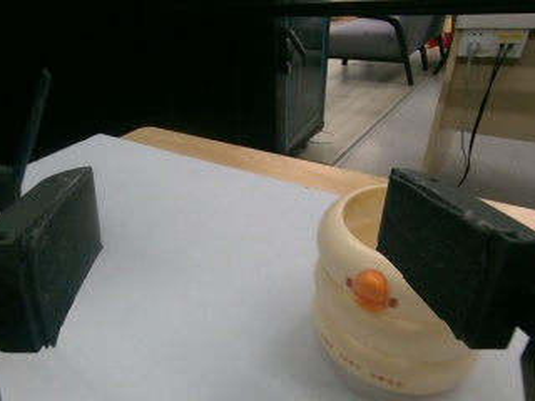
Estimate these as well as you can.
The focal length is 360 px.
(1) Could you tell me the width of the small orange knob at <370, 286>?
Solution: around 1.7 centimeters
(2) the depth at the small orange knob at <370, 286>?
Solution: around 17.9 centimeters
